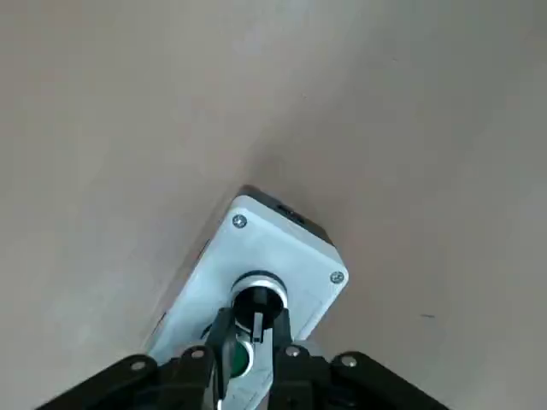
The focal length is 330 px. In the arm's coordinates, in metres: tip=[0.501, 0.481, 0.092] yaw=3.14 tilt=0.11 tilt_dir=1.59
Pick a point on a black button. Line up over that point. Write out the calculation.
Black button: pixel (254, 291)
Going straight down, the gripper lands at: (256, 322)
Offset right in the image ≈ -0.001 m
Offset up in the image ≈ 0.014 m
Image right, in the arm's axes = (cos(yaw), sin(yaw)) = (cos(3.14), sin(3.14)) = (-1.000, 0.002)
Image up, in the arm's axes = (-sin(yaw), cos(yaw)) = (-0.002, -1.000)
Move = offset right × image right + offset up × image up = -0.001 × (-1.000, 0.002) + 0.014 × (-0.002, -1.000) = (0.001, -0.014) m
New position = tip + move = (0.501, 0.481) + (0.001, -0.014) = (0.502, 0.467) m
Distance to move = √(0.001² + (-0.014)²) = 0.014 m
Lined up before the move (within 0.02 m)? 0.014 < 0.02, so yes
